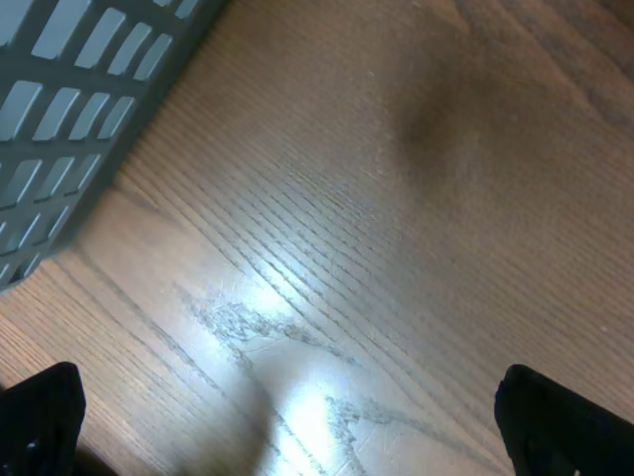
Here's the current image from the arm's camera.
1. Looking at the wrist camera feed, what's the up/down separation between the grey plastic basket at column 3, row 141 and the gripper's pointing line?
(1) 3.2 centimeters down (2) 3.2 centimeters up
2
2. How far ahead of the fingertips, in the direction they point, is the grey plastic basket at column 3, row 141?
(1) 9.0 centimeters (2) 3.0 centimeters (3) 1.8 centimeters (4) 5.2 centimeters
1
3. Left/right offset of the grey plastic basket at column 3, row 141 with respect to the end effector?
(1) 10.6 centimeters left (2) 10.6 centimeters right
1
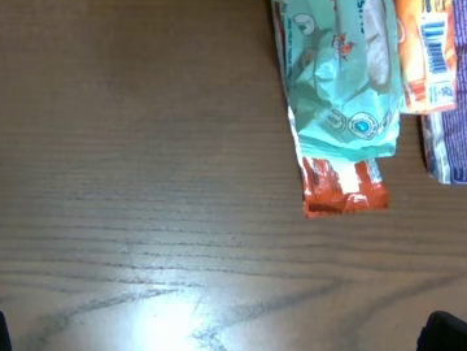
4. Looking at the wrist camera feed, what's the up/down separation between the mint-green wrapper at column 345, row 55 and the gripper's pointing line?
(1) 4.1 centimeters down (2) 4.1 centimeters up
2
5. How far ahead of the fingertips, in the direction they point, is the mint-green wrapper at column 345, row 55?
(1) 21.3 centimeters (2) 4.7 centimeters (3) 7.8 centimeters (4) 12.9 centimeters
4
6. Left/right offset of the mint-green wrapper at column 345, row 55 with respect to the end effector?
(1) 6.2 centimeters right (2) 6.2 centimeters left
1
